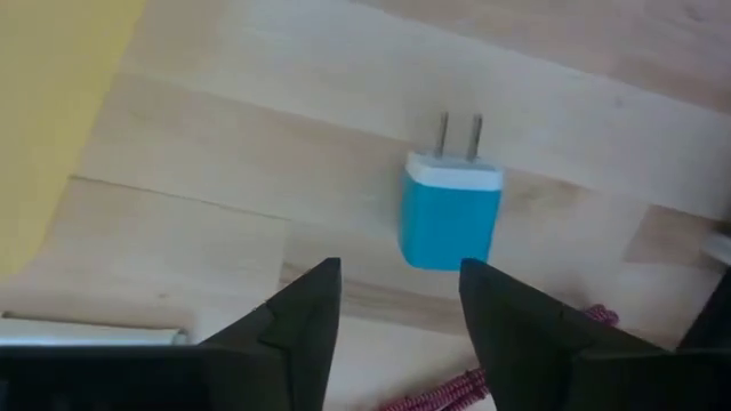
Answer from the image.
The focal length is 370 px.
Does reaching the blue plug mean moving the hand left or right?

right

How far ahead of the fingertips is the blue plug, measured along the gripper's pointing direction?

approximately 1.3 in

